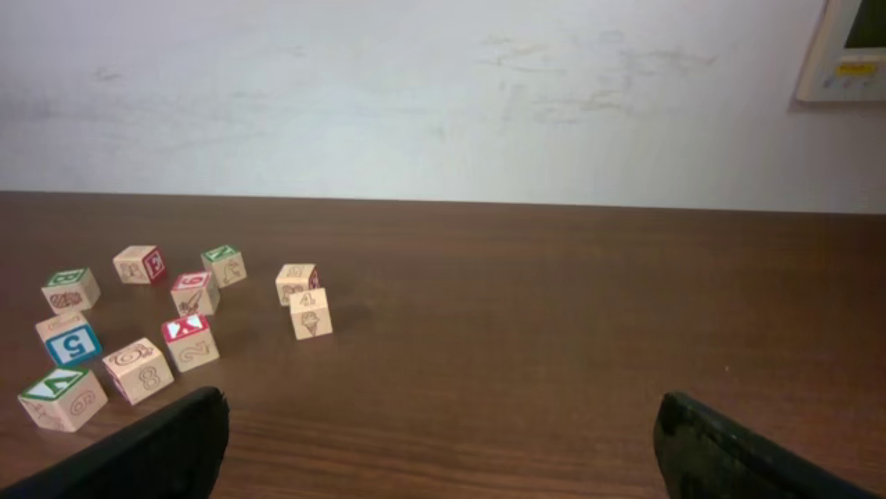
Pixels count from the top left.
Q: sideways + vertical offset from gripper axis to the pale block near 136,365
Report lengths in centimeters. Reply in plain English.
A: Aligning the claw with the pale block near 136,365 in the end effector's frame takes 22 cm left and 14 cm down.
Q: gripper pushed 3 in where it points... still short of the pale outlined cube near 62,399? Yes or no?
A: Yes.
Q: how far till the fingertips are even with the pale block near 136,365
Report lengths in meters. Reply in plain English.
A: In the pointing direction, the distance still to close between the jaws and the pale block near 136,365 is 0.18 m.
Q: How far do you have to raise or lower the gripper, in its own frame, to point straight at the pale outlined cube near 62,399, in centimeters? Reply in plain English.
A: The up/down move of the end effector in its own frame that lines it up with the pale outlined cube near 62,399 is 14 cm down.
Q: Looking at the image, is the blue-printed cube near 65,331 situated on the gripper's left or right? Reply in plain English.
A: The side of the gripper that the blue-printed cube near 65,331 is on is the left.
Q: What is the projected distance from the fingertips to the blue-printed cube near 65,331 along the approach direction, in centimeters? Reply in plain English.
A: Along the gripper's pointing direction, the blue-printed cube near 65,331 lies ahead of the fingertips by 22 cm.
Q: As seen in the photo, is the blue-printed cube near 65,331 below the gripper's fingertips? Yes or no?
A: No.
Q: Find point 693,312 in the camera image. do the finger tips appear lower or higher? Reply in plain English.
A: The finger tips are lower in the camera image.
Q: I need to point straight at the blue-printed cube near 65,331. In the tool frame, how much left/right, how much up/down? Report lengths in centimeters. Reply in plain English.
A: In the gripper's frame, pointing the fingers straight at the blue-printed cube near 65,331 calls for a shift of 30 cm left and 14 cm down.
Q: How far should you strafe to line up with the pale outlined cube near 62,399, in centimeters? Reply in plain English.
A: The off-center distance of the pale outlined cube near 62,399 from the gripper centerline is 25 cm left.
